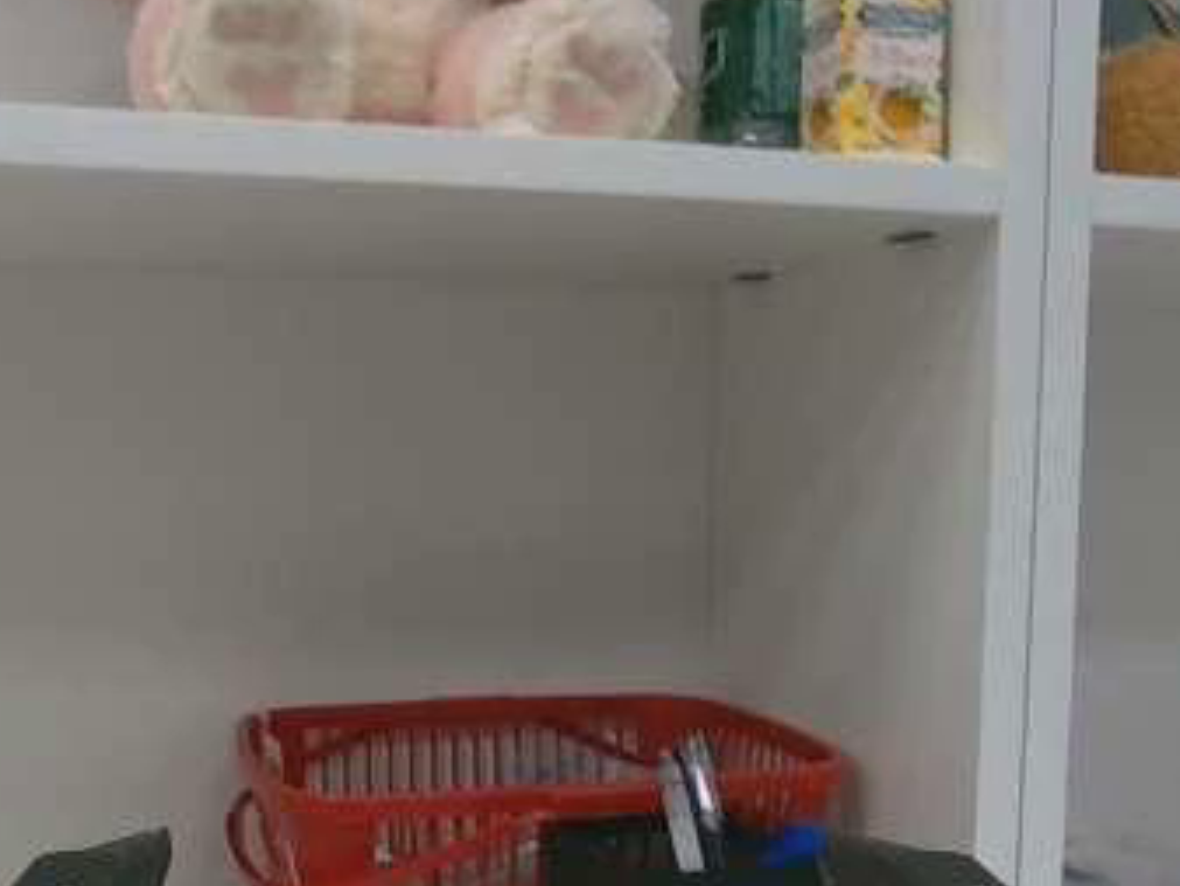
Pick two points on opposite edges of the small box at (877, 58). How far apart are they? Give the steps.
Physical span ≈ 5.1 cm
Edges: (805, 56), (945, 60)
Apparent span = √((945 - 805)² + (60 - 56)²) = 140 px
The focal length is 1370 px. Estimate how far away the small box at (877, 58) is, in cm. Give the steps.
Distance = focal length · physical span / apparent span = 1370 · 5.1 / 140 = 49.9 cm
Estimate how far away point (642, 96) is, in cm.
47.8
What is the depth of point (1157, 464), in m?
0.786
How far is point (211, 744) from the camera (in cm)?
67.3
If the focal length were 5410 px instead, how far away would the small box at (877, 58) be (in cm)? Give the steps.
Distance = focal length · physical span / apparent span = 5410 · 5.1 / 140 = 197.1 cm
